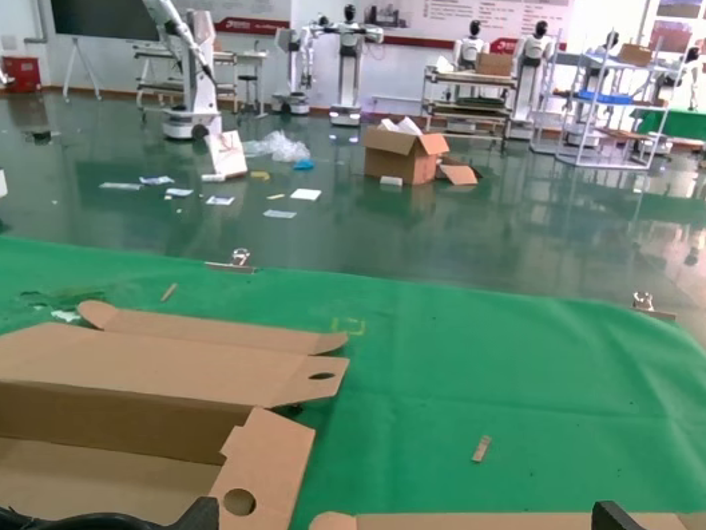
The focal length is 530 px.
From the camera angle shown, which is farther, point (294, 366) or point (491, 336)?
point (491, 336)

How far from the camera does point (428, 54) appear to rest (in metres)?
5.452

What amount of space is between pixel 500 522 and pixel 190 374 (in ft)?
0.915

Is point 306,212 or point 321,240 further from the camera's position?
point 306,212

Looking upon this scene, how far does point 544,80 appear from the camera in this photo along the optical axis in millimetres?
5154

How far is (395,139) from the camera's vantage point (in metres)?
3.928

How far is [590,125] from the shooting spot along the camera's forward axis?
4804 millimetres

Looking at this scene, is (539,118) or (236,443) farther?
(539,118)

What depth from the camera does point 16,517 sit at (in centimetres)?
31.0

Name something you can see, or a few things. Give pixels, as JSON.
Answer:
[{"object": "cable", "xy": [12, 526]}]

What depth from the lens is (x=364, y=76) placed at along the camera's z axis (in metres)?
5.628

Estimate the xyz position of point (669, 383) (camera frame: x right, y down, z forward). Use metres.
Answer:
(0.335, 0.125, 0.532)

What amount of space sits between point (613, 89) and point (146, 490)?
530.0 centimetres

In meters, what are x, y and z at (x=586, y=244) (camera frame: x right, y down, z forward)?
(1.408, -0.125, 3.105)

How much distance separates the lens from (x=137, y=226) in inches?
115.31

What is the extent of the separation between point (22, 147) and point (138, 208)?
169.4 centimetres

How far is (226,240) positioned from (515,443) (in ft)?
8.518

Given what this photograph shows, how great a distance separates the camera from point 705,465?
42.5cm
